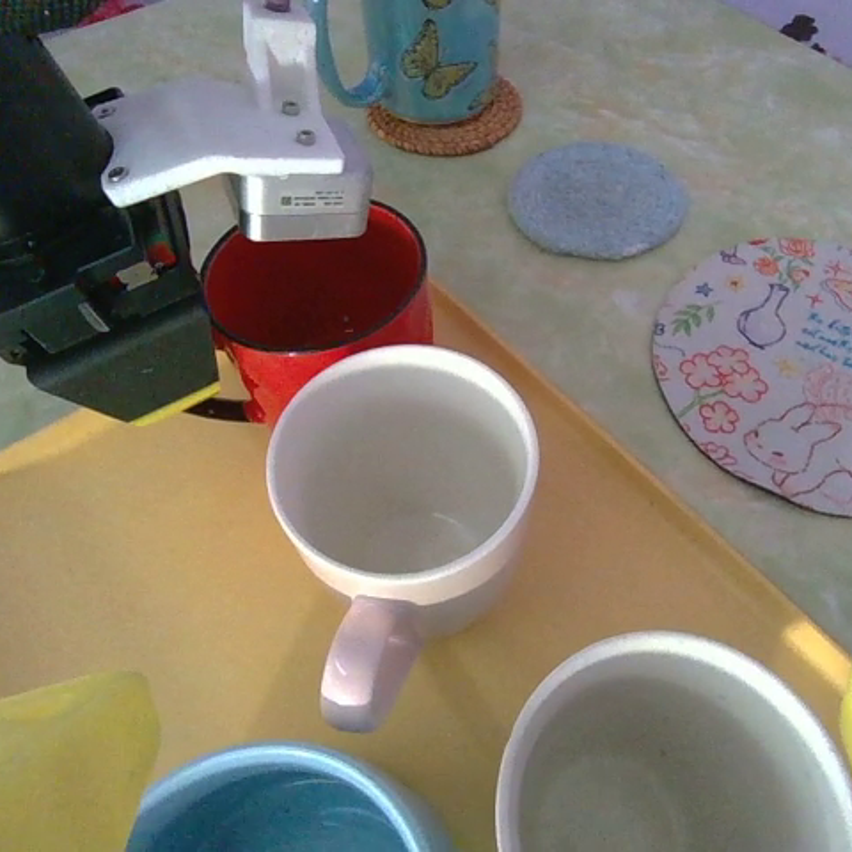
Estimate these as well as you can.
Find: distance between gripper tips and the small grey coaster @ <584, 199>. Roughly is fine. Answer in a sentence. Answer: Distance from the claw tips to the small grey coaster @ <584, 199> is estimated at 38 cm.
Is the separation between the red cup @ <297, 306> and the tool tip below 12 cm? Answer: no
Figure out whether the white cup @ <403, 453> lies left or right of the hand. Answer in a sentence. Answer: To bring the tool in line with the white cup @ <403, 453>, nudge it left.
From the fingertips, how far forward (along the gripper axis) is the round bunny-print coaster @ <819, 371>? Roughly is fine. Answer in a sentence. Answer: The gripper's remaining advance to be level with the round bunny-print coaster @ <819, 371> is 26 cm.
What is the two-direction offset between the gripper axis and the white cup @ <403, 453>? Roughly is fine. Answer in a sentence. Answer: The alignment correction needed for the white cup @ <403, 453> in the gripper's own frame is 3 cm to the left and 5 cm down.
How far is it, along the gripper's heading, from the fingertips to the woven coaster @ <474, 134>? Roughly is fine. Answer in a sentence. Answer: The remaining forward travel before the fingers are even with the woven coaster @ <474, 134> is 43 cm.
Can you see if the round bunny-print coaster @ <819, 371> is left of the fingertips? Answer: no
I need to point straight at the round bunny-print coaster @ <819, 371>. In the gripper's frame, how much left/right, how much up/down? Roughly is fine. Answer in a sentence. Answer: To center the round bunny-print coaster @ <819, 371> on the tool axis, the gripper moves 17 cm to the right and 5 cm down.
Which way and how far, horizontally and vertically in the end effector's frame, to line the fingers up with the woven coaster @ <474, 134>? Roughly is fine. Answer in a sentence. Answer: To center the woven coaster @ <474, 134> on the tool axis, the gripper moves 1 cm to the left and 6 cm up.
